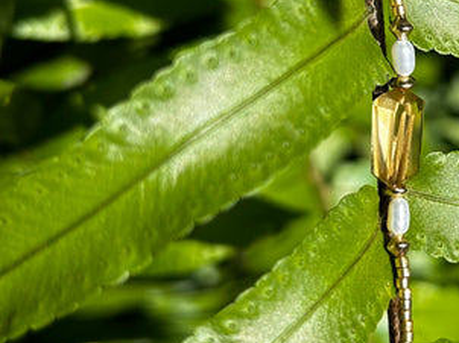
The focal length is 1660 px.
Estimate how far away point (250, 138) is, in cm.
21.2
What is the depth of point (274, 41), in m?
0.218
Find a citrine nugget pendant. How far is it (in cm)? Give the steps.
Position in the image: (395, 135)
Edges: (392, 188), (400, 87)
Size in the image = sqrt((400 - 392)**2 + (188 - 87)**2) = 101 px
Actual size ~ 1.4 cm
Depth = focal length * actual size / size in the image = 1660 * 1.4 / 101 = 23.0 cm
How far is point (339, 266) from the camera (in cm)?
22.1
